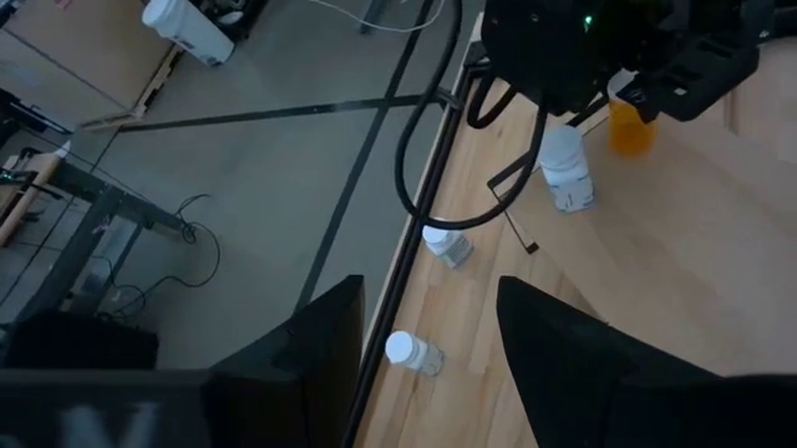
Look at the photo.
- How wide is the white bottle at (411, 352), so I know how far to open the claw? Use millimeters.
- ~37 millimeters
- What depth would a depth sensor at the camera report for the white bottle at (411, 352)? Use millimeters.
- ~491 millimeters
